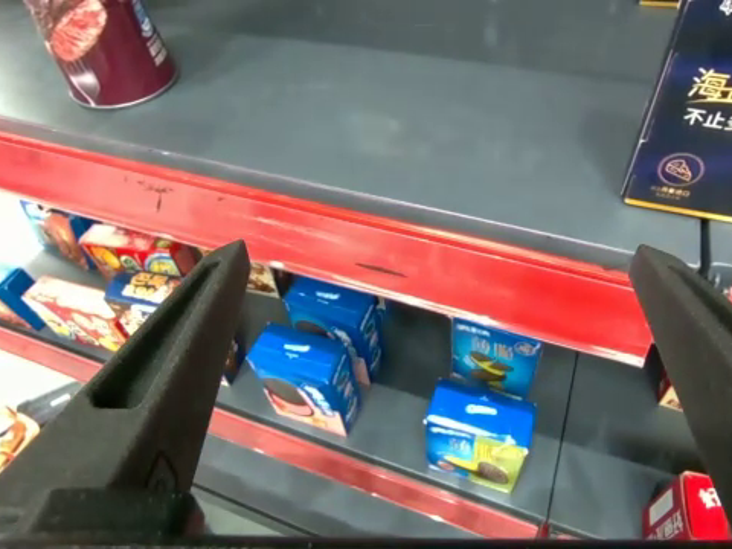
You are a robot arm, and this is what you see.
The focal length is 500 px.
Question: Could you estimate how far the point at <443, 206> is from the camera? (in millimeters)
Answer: approx. 228 mm

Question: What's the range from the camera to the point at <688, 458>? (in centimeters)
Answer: approx. 52.2 cm

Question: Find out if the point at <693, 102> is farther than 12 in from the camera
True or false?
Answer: false

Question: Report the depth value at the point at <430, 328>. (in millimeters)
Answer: approx. 665 mm

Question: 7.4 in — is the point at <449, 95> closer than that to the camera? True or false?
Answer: false

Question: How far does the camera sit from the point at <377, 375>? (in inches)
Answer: approx. 25.1 in

